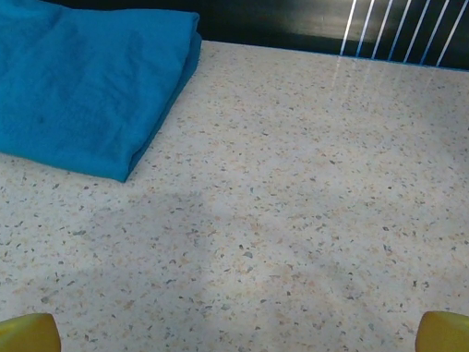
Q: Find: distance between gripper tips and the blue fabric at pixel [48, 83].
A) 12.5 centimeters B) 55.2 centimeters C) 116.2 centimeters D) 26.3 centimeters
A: D)
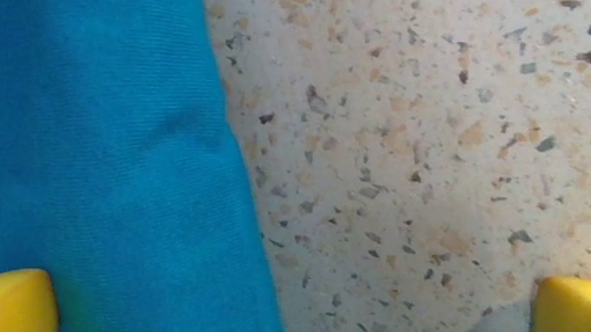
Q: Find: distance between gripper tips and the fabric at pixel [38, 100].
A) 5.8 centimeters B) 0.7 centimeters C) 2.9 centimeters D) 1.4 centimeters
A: A)
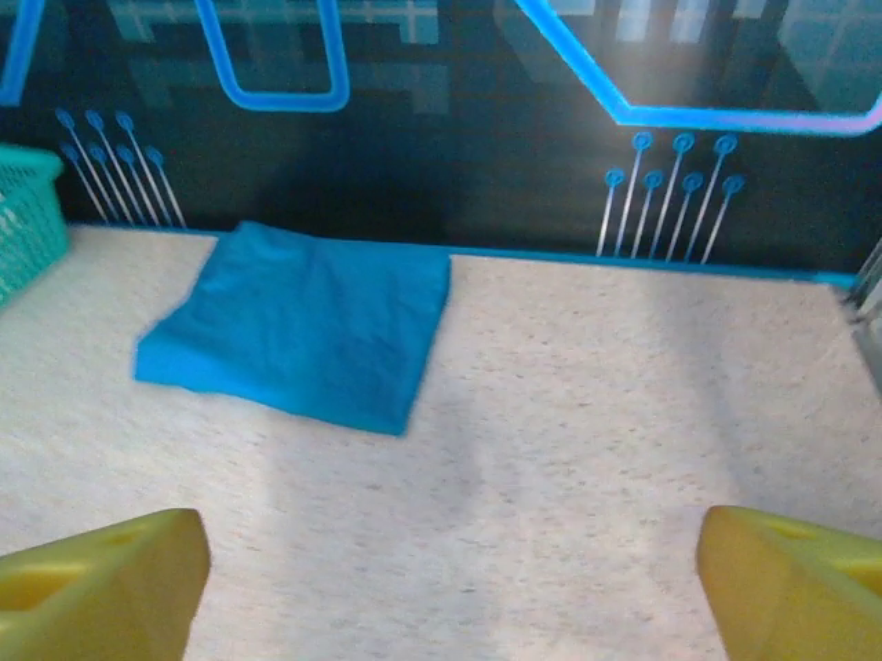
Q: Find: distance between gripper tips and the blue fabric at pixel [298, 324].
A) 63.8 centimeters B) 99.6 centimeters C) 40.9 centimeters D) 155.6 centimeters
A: C)
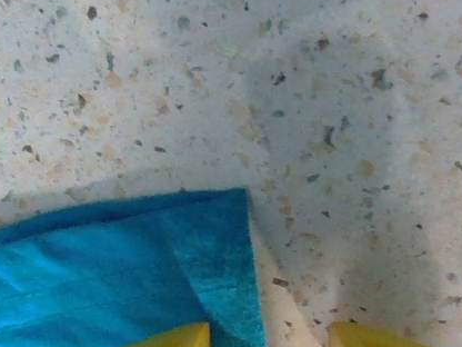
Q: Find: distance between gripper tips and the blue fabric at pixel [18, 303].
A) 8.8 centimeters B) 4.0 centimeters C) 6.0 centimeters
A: C)
